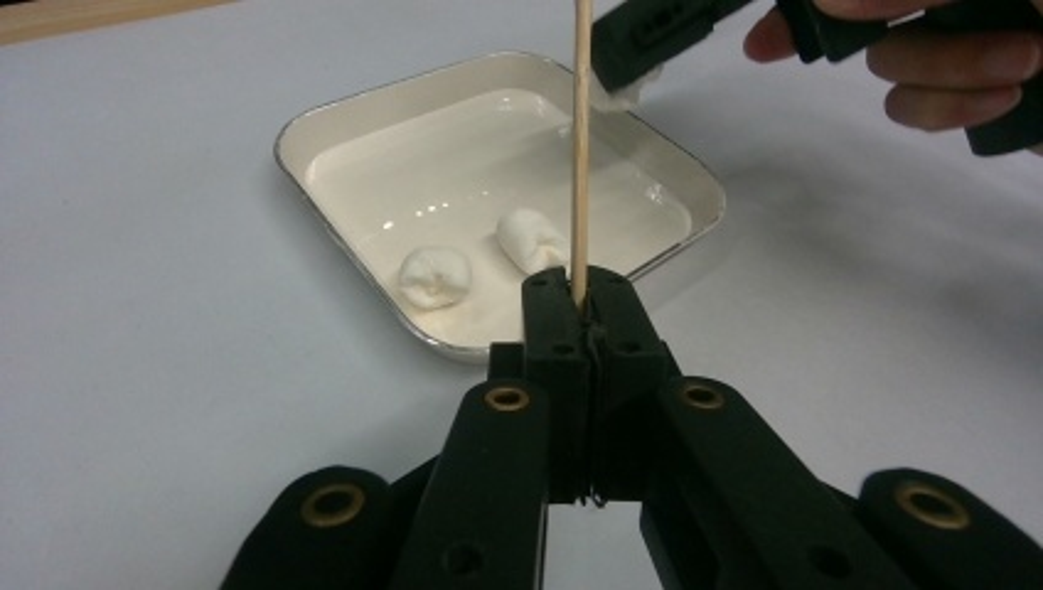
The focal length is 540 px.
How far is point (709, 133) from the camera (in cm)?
28.4
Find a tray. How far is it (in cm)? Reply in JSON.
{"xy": [436, 153], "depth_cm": 25.2}
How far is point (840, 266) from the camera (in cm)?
23.2
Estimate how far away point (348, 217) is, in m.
0.222
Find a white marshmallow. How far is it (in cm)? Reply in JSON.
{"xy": [436, 266], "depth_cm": 18.5}
